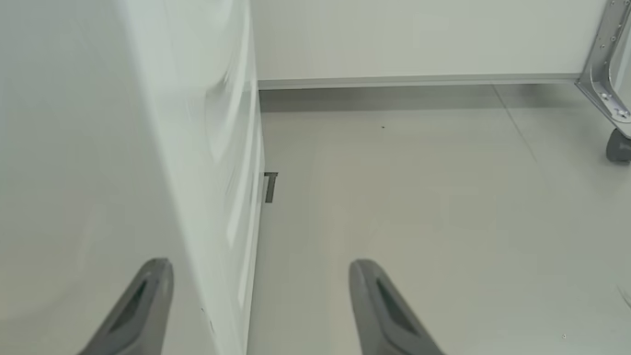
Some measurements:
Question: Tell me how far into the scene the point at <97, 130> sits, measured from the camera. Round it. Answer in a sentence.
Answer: The point at <97, 130> is at a depth of 9 in.

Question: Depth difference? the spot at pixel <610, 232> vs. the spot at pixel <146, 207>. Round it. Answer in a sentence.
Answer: From the viewpoint, the spot at pixel <610, 232> is farther than the spot at pixel <146, 207> by approximately 16 in.

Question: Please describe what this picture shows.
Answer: Two grey gripper fingers extend into view beside a large, glossy white object with moulded contours, above a pale floor with a white panel and part of a metal frame on a dark wheel in the background.

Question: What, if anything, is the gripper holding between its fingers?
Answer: Nothing.

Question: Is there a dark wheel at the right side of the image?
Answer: Yes, a dark wheel is visible at the right side of the image.

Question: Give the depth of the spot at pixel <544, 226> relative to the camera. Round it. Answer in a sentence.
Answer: From the viewpoint of this photo, the spot at pixel <544, 226> is 26 in away.

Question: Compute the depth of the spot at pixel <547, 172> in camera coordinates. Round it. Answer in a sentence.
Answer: Measured from the camera, the spot at pixel <547, 172> is 30 in away.

